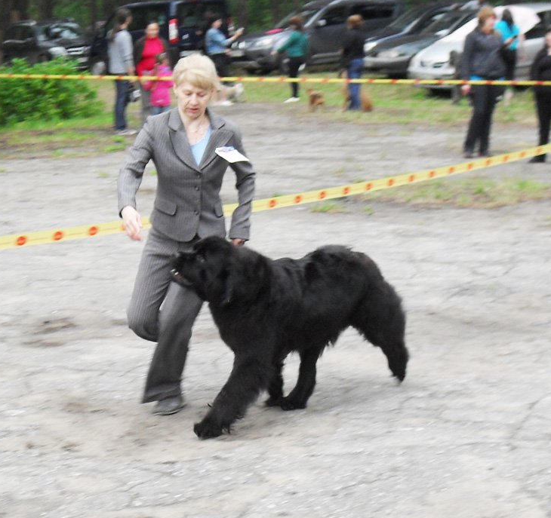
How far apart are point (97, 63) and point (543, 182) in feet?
53.4

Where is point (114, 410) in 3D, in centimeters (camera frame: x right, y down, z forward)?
(-84, 80, 578)

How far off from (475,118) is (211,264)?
1012cm

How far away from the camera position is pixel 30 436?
5380mm

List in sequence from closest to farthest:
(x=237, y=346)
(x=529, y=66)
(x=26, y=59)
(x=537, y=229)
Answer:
(x=237, y=346), (x=537, y=229), (x=529, y=66), (x=26, y=59)

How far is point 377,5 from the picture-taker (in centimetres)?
3021

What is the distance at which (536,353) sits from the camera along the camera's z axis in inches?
263

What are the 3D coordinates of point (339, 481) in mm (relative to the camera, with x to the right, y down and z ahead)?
(269, 938, 4646)

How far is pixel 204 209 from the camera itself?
553 cm

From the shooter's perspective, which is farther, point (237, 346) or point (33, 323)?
point (33, 323)

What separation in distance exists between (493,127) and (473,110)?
3446 mm

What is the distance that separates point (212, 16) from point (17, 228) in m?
13.9

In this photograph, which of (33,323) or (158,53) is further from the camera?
(158,53)

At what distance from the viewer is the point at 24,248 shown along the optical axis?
32.7 ft

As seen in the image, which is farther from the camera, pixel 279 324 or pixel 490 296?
pixel 490 296

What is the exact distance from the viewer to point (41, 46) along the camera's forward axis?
94.3 ft

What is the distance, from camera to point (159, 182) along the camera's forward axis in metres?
5.58

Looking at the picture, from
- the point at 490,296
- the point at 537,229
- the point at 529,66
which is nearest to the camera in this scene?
the point at 490,296

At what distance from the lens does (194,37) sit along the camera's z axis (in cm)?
2770

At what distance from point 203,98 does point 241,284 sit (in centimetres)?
95

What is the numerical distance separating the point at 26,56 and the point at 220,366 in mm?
23422

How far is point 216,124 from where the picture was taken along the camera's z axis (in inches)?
218

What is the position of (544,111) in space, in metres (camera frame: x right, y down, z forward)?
(3.50, -1.91, 14.39)
